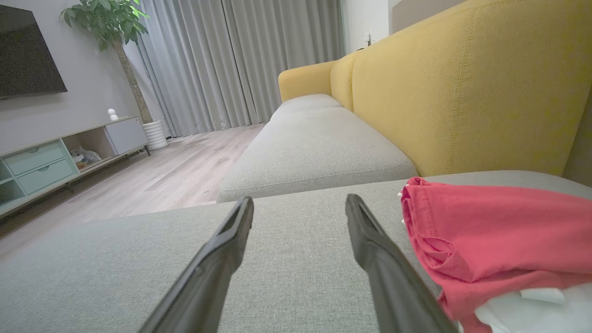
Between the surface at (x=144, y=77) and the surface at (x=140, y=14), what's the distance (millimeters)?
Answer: Roughly 893 mm
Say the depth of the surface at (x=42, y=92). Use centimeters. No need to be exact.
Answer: Roughly 184 cm
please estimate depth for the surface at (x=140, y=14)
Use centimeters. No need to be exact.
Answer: Roughly 264 cm
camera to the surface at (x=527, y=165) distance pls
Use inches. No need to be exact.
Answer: Roughly 19 in
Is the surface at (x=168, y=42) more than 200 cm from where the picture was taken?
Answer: Yes
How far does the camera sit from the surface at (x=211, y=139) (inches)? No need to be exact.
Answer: Roughly 120 in
